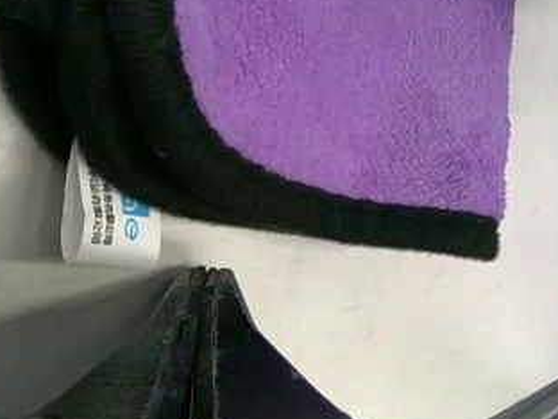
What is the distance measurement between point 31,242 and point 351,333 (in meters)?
0.116

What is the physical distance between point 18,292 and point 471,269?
0.193 m

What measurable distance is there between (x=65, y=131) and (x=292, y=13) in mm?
52

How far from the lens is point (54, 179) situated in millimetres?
117

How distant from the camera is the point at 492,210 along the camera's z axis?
18.9cm

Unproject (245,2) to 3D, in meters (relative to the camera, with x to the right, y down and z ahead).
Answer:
(-0.006, -0.039, 0.129)

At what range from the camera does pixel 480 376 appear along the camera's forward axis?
11.82 inches

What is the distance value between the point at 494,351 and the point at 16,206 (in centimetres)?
24.5

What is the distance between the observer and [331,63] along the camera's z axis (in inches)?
5.91

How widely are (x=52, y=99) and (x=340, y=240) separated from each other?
7.1cm

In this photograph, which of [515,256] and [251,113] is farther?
[515,256]

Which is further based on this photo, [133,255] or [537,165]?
[537,165]

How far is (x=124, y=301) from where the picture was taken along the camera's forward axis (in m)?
0.136

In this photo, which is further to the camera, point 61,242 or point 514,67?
point 514,67

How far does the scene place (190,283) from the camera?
5.30 inches

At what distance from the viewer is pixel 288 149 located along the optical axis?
0.143m

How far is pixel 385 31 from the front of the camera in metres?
0.162

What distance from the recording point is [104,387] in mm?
87

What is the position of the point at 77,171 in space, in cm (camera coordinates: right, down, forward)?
(-3.3, -0.6, 11.4)

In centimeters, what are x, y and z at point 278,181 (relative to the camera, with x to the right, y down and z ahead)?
(0.0, -0.6, 13.9)

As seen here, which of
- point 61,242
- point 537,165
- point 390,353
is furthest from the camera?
point 537,165

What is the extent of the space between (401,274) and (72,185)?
13.4 centimetres

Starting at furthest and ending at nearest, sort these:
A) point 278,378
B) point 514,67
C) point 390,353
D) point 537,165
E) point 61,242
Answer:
point 537,165 > point 514,67 > point 390,353 > point 61,242 > point 278,378
